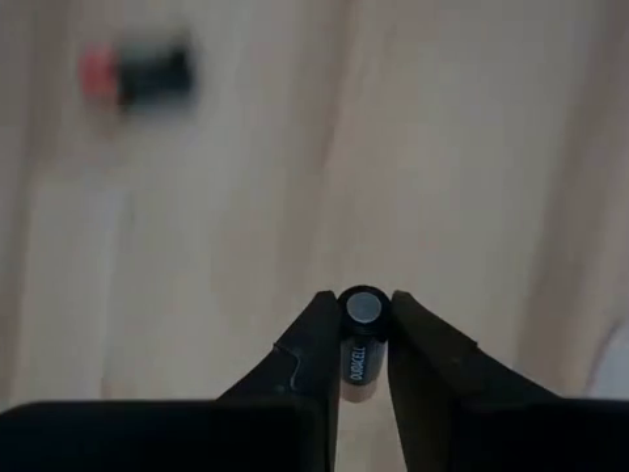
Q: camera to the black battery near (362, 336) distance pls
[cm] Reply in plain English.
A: The estimated depth of the black battery near (362, 336) from the camera is 9.4 cm.
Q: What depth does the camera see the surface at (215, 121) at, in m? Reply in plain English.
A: From where the picture was taken, the surface at (215, 121) is about 0.198 m away.
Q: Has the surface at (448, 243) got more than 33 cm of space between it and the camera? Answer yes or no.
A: No.
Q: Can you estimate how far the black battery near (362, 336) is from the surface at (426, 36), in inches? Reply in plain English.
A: The straight-line distance between the surface at (426, 36) and the black battery near (362, 336) is 6.3 in.
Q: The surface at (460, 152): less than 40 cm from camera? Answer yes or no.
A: Yes.
